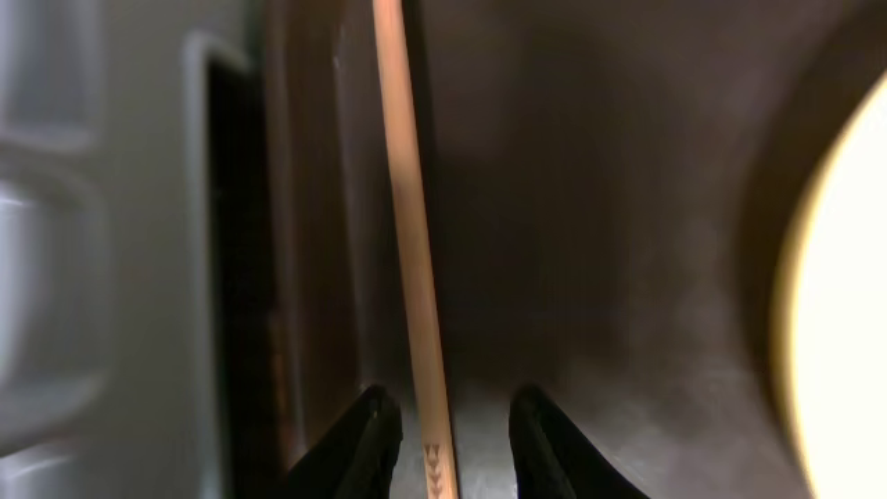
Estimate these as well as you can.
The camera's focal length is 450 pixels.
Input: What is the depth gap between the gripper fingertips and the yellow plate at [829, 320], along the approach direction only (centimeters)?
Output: Approx. 1.7 cm
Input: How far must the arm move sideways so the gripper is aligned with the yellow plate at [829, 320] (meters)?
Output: 0.091 m to the right
